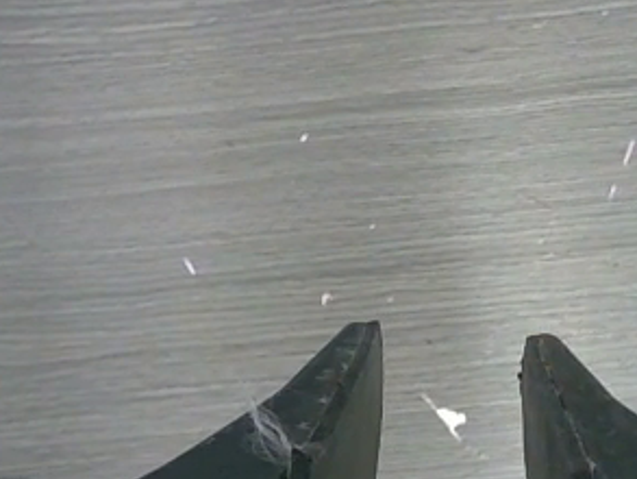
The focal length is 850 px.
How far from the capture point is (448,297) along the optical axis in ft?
1.112

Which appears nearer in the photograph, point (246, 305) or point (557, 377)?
point (557, 377)

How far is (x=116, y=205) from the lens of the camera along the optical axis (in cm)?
36.4

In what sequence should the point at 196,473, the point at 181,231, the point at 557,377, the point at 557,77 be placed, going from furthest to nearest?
the point at 181,231 > the point at 557,77 > the point at 557,377 > the point at 196,473

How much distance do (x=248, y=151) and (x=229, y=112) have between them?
18 mm

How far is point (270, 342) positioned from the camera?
0.351 meters

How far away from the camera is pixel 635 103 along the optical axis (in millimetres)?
329

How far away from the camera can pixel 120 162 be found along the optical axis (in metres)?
0.364

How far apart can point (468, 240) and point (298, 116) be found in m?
0.085

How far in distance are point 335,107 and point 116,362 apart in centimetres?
13.6

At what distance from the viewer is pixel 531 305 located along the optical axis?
333 mm

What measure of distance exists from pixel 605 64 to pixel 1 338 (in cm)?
26.9

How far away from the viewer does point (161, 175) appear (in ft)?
1.185

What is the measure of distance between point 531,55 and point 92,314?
0.678ft

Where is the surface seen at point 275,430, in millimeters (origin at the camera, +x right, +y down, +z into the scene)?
(-5, 22, 99)

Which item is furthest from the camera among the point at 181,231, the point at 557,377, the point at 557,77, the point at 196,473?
the point at 181,231

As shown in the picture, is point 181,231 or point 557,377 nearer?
point 557,377

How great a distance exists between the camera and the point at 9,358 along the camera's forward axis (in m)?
0.368

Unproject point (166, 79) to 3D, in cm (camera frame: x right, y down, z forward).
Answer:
(-6.1, -6.5, 36.3)

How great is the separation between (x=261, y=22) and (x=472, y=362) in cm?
16.3

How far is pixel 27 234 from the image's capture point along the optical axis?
370 millimetres

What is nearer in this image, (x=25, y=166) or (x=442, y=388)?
(x=442, y=388)

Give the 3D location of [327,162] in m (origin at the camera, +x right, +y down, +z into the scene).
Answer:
(0.004, -0.031, 0.350)
